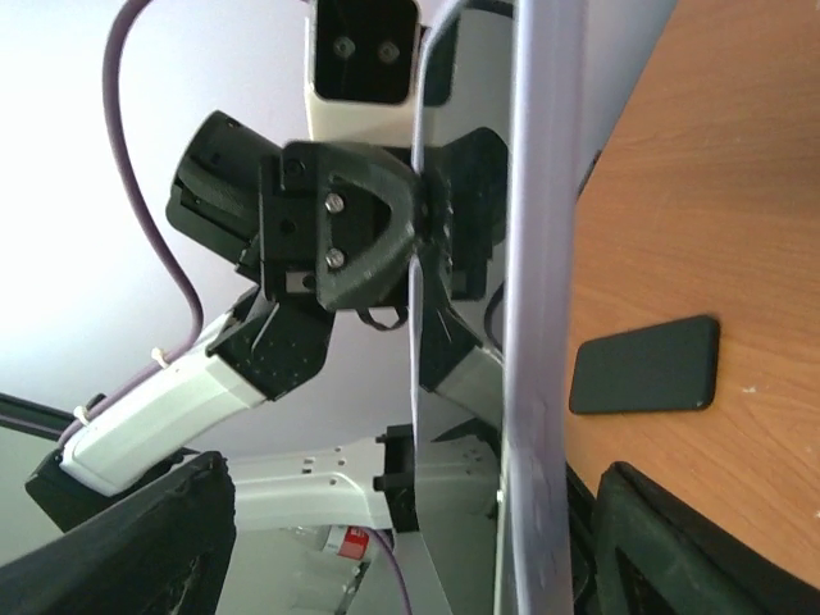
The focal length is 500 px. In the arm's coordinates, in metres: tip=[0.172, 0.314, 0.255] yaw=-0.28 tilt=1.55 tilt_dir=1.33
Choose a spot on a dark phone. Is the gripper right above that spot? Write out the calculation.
Dark phone: at (661, 365)
Spot straight below the gripper: right of the image
Offset right in the image ≈ -0.054 m
Offset up in the image ≈ 0.241 m
Image right, in the arm's axes = (cos(yaw), sin(yaw)) = (cos(-0.28), sin(-0.28)) = (0.961, -0.276)
Image up, in the arm's axes = (-sin(yaw), cos(yaw)) = (0.276, 0.961)
Move = offset right × image right + offset up × image up = -0.054 × (0.961, -0.276) + 0.241 × (0.276, 0.961) = (0.015, 0.247) m
New position = tip + move = (0.172, 0.314) + (0.015, 0.247) = (0.187, 0.561) m
Distance to move = √(0.015² + 0.247²) = 0.247 m
Lined up (within 0.02 m)? 0.247 ≥ 0.02, so no
